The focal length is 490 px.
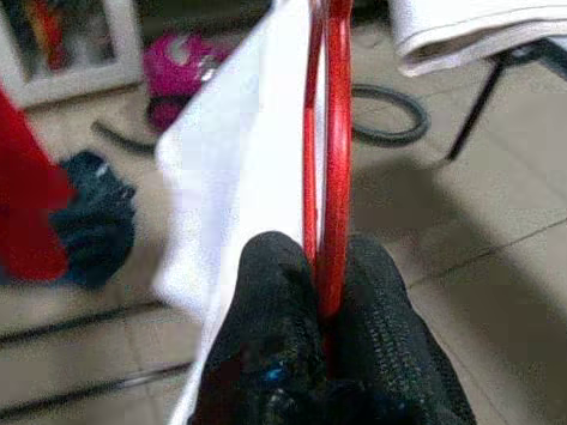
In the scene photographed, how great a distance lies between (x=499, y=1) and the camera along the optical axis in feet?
0.992

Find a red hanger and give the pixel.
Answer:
[326, 120]

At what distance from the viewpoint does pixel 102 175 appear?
3.399 feet

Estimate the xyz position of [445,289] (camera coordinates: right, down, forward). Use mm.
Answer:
(325, 157, 978)

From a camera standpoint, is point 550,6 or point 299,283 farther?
point 550,6

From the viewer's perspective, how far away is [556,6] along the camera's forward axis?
29.5 centimetres

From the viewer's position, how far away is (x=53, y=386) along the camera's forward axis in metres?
0.818

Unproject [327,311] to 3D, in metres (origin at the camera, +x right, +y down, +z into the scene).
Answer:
(0.007, 0.015, 0.072)

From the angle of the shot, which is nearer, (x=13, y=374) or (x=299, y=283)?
(x=299, y=283)

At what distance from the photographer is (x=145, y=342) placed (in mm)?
867

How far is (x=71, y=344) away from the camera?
86.7 cm

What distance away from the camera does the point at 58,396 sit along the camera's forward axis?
0.809m

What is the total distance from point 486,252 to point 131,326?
748mm

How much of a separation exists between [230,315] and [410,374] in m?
0.025

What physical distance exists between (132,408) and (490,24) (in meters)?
0.773

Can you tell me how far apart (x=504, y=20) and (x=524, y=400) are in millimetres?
771

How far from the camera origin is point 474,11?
0.303 m

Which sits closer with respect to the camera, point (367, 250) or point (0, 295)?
point (367, 250)
